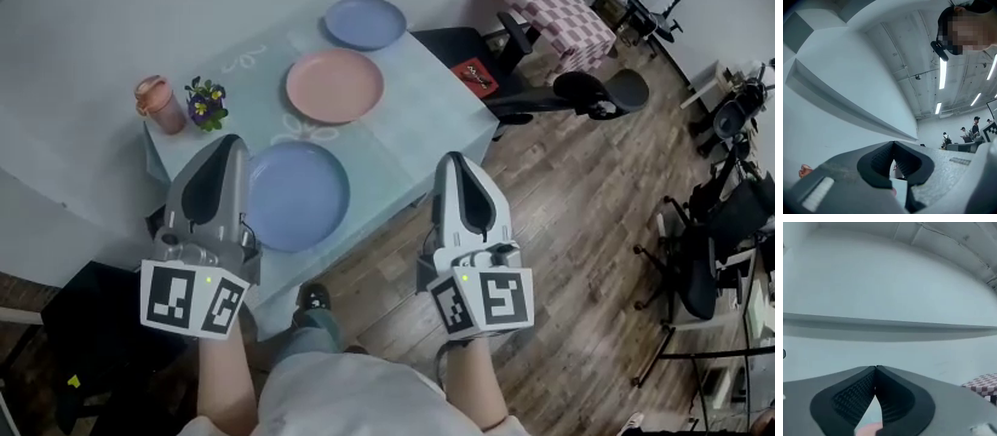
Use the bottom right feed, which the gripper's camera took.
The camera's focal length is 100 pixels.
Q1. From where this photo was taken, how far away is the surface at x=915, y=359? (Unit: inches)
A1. 39.5 inches.

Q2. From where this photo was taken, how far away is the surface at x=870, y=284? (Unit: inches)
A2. 35.6 inches.

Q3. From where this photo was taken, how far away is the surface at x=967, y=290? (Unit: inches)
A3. 67.5 inches.

